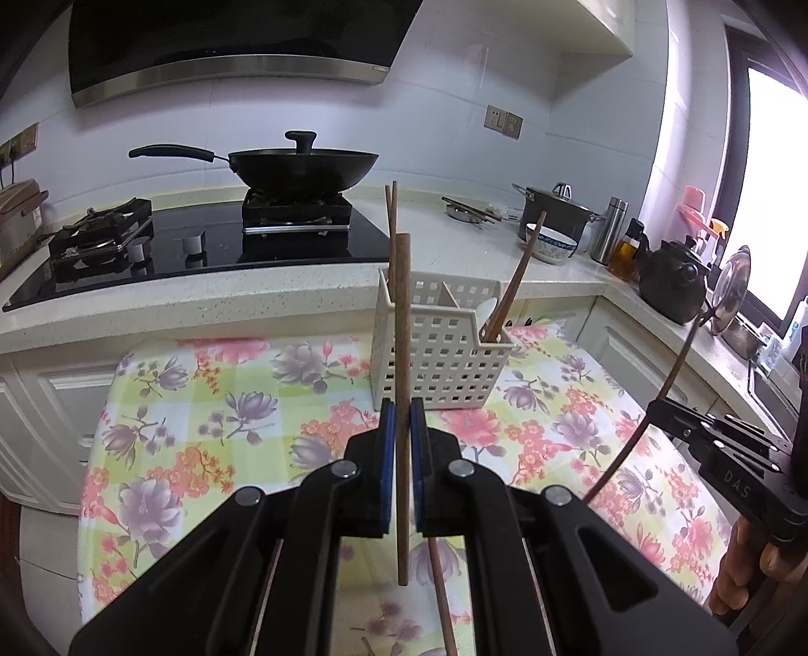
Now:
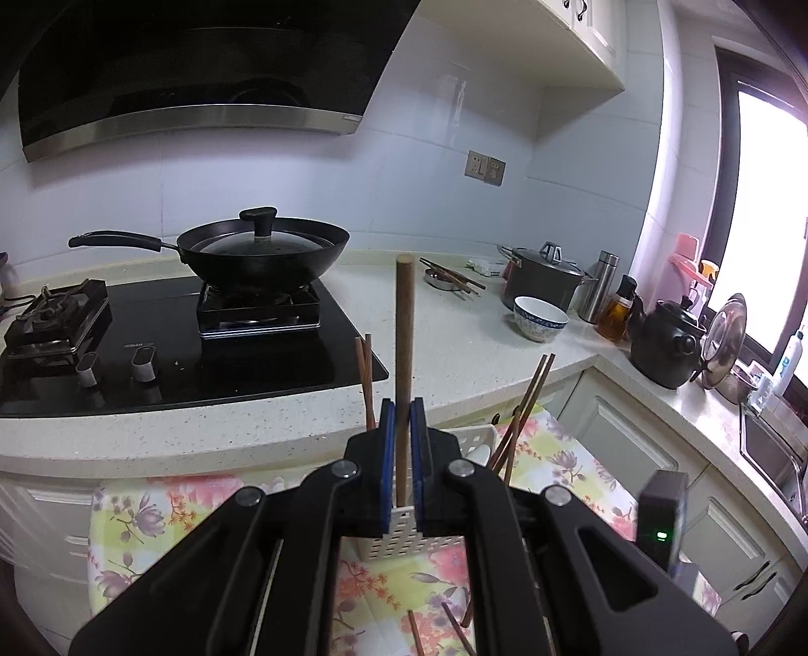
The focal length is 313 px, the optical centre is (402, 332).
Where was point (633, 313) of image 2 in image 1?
[640, 250]
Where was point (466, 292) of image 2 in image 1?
[484, 223]
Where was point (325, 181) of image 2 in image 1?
[357, 124]
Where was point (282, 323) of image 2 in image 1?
[316, 223]
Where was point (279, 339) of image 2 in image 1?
[313, 235]
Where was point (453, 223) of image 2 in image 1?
[474, 169]
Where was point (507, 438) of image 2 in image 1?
[511, 286]
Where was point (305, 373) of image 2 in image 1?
[337, 252]
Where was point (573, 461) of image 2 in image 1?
[581, 365]
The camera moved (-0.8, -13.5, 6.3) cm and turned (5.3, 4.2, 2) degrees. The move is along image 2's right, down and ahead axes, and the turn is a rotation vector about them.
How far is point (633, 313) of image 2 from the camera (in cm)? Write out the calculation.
Match in image 1: (640, 250)
Lens distortion: too large to triangulate
Depth by eye ≈ 65.3 cm
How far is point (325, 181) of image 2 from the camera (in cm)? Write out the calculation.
Match in image 1: (357, 124)
Lens distortion: too large to triangulate
Depth by eye ≈ 74.7 cm
